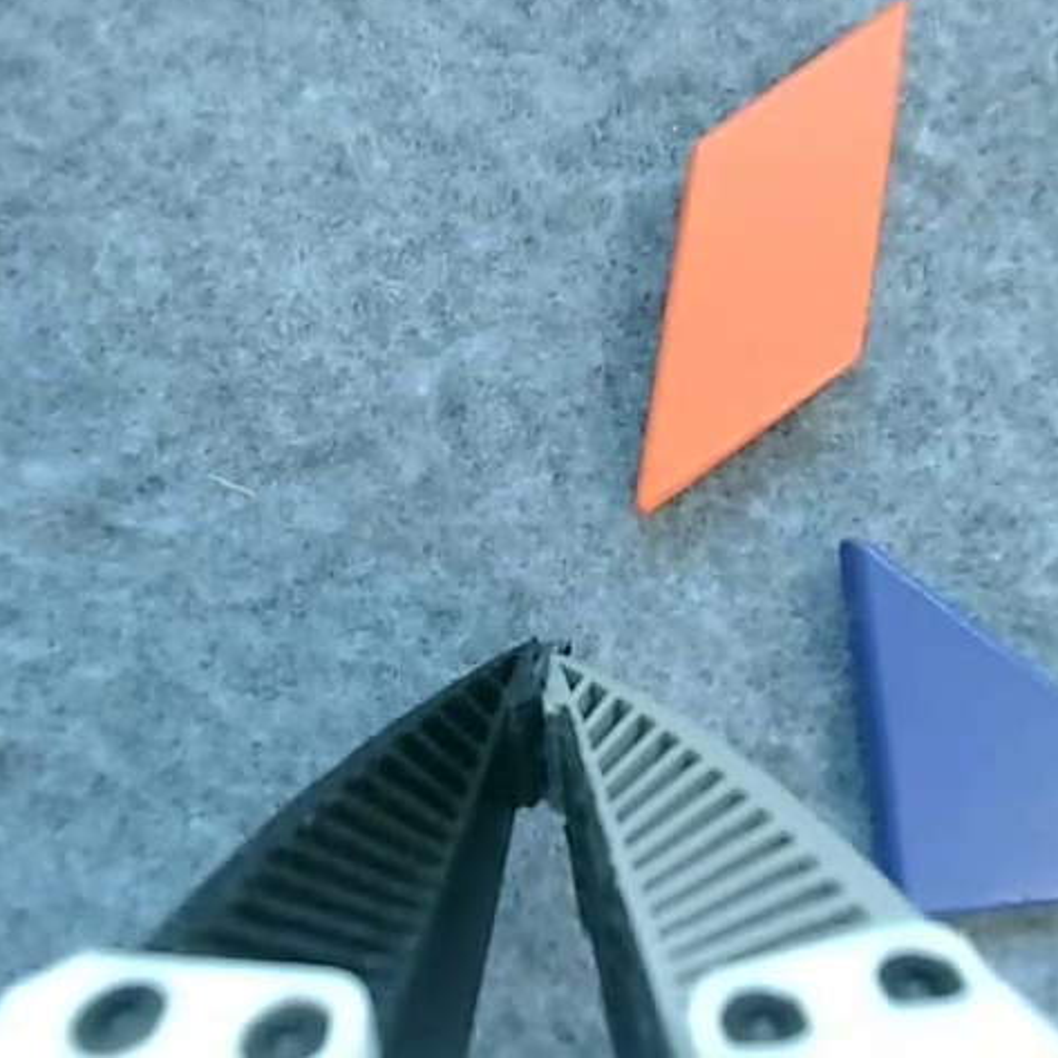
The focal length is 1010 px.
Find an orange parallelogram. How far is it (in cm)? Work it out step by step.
Position in the image: (777, 256)
Endpoints: (676, 242), (873, 273)
Apparent size = sqrt((873 - 676)**2 + (273 - 242)**2) = 199 px
Actual size ~ 2.5 cm
Distance from the camera = focal length * actual size / apparent size = 1010 * 2.5 / 199 = 12.7 cm
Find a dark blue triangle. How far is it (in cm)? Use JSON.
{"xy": [1005, 768], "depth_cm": 12.1}
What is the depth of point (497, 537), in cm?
13.3
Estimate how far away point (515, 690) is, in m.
0.117
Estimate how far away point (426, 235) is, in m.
0.136
